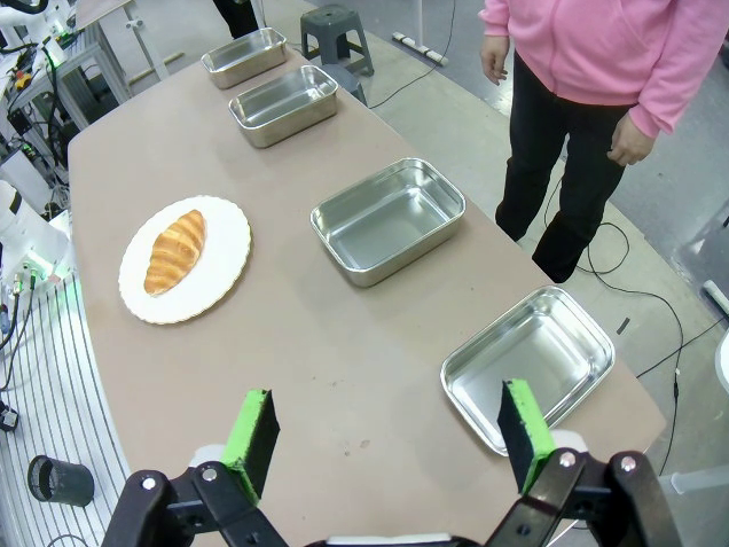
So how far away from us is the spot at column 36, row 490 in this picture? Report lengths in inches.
Depth: 18.1 in.
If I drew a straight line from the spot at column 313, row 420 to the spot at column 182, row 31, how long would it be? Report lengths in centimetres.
About 343.2 cm apart.
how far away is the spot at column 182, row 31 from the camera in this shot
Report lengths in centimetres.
Roughly 273.6 cm.
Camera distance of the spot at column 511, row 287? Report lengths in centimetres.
It's roughly 51.1 cm from the lens.
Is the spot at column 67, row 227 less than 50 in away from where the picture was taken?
yes
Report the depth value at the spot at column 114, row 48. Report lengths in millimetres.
Looks like 2634 mm.
